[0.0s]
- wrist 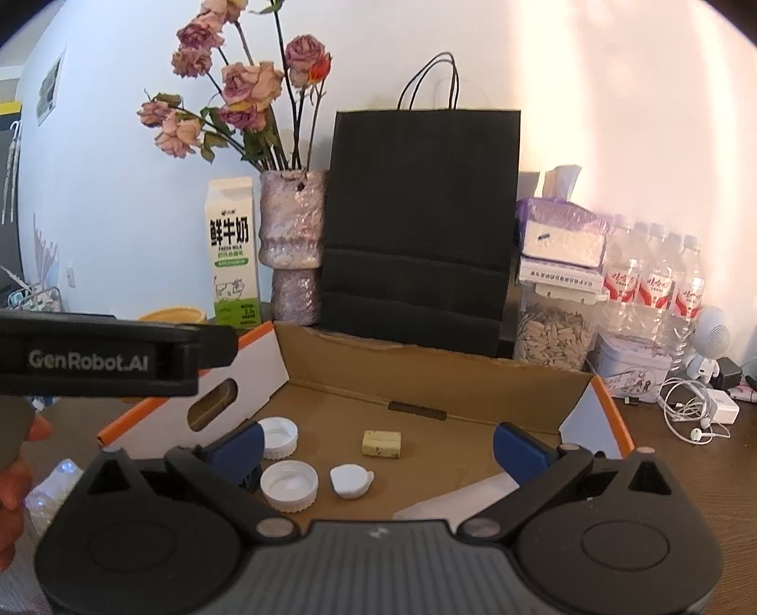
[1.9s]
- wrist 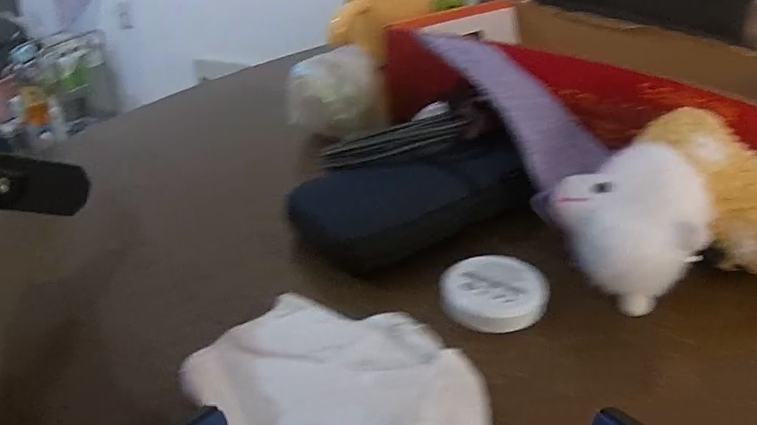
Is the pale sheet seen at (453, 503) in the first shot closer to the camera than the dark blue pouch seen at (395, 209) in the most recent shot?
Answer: yes
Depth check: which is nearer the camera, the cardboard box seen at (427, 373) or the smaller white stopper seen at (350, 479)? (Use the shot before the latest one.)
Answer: the smaller white stopper
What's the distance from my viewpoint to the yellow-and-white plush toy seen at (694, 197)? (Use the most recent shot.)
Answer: 21.3 cm
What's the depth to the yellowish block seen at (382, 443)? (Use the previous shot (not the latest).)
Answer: 28.6 cm
